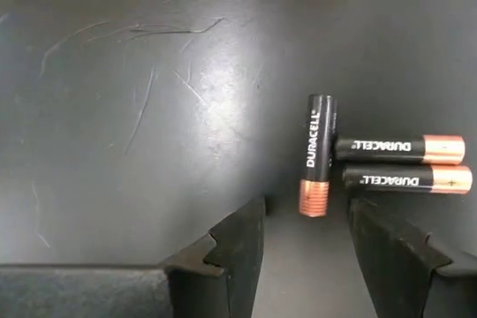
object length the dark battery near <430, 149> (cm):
5
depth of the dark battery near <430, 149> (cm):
11
